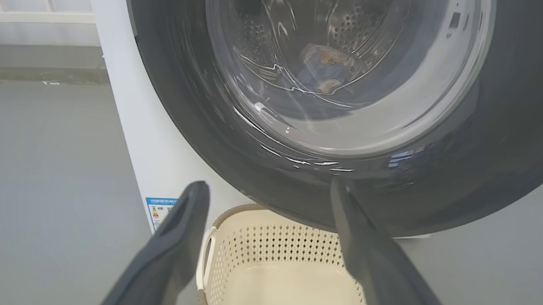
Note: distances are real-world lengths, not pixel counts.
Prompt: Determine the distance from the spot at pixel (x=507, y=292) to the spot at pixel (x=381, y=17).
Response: 52.3 cm

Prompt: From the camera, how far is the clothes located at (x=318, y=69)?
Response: 45.5 cm

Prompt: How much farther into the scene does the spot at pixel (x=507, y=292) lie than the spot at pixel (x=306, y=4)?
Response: 14.1 cm

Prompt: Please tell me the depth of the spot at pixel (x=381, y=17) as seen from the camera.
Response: 41.4 cm

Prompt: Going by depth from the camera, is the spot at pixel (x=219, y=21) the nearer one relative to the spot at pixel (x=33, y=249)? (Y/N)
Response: Y

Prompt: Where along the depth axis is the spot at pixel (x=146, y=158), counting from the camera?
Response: 51.8 cm

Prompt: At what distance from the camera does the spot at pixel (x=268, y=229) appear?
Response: 55.0 cm

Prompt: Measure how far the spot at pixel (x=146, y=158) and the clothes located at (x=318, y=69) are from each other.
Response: 30.7 cm

